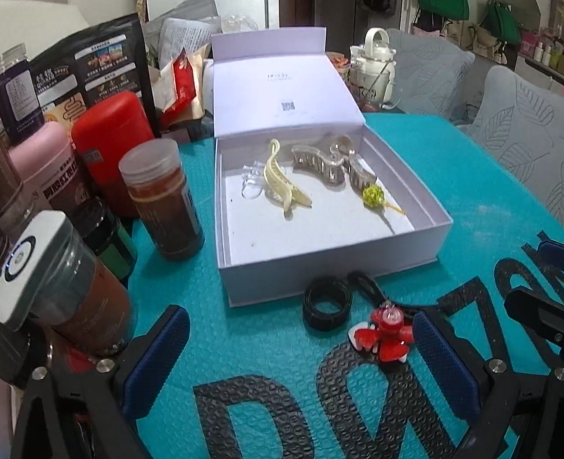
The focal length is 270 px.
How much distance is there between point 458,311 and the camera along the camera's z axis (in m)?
0.217

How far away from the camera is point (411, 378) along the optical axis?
0.594 ft

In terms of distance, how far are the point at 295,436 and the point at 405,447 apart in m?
0.087

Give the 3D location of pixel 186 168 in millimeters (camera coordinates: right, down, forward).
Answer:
(-151, -95, 400)

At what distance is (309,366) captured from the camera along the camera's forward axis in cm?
19.9

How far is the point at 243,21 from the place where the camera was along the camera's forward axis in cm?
61.2

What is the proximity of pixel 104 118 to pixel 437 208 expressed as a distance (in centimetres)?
37.6

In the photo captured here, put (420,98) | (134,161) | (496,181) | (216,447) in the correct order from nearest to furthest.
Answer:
(216,447) → (134,161) → (496,181) → (420,98)

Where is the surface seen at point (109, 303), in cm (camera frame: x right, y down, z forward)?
(-14.9, 6.3, 19.3)

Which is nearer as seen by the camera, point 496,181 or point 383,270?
point 383,270

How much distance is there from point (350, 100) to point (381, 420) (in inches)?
16.68

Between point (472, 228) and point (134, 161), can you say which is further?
point (472, 228)

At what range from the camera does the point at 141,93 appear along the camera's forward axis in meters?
0.342

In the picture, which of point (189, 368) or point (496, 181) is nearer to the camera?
point (189, 368)

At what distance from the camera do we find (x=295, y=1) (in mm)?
2749

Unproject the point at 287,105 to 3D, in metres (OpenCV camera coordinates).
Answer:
(0.007, -0.186, 0.377)

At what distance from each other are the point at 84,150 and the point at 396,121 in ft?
1.760

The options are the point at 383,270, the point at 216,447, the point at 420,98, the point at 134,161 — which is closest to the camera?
the point at 216,447

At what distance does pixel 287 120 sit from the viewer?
1.190 ft

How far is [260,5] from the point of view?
0.773 meters

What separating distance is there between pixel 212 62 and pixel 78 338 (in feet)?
1.633

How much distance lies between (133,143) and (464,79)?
833 mm

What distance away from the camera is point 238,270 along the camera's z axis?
206mm
